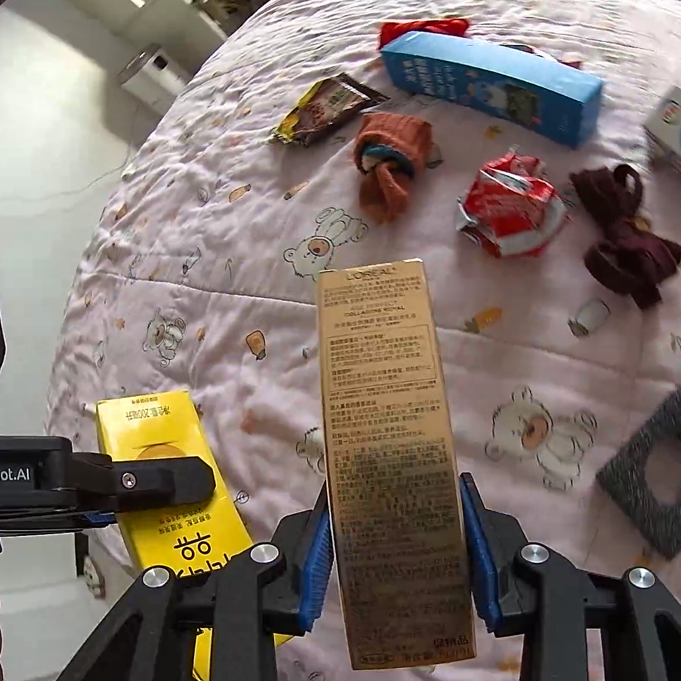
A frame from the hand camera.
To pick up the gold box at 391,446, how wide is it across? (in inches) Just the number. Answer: 1.4
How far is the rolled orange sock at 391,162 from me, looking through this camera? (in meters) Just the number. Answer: 0.199
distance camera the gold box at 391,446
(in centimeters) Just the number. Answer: 9.7
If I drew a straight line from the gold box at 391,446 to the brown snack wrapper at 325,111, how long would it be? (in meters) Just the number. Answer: 0.307
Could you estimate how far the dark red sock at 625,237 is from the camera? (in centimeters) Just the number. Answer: 16.2
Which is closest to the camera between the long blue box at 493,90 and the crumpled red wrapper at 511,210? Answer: crumpled red wrapper
